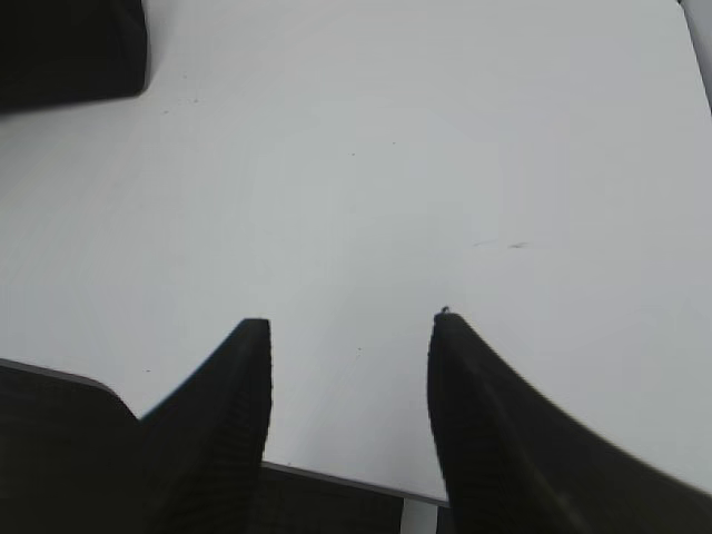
Of the surface at column 136, row 137 and the surface at column 409, row 368, the one with the larger depth is the surface at column 136, row 137.
In the comparison between the surface at column 497, row 19 and the bag at column 66, row 50, the closer to the camera is the bag at column 66, row 50.
For the surface at column 28, row 419 versus the surface at column 127, row 129, the deeper object is the surface at column 127, row 129.
